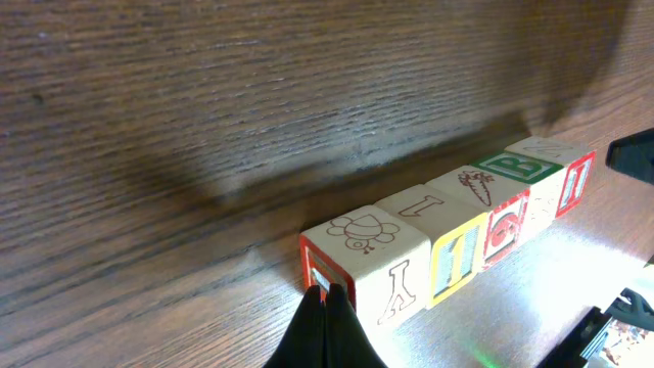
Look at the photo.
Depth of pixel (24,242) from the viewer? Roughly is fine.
7cm.

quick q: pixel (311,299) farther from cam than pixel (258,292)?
No.

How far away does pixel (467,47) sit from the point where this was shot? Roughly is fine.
13cm.

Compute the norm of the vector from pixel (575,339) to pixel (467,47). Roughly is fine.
48cm.

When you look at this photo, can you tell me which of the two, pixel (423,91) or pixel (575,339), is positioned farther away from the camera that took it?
Pixel (575,339).

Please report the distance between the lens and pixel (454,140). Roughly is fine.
14cm.

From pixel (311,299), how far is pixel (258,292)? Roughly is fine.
3cm.

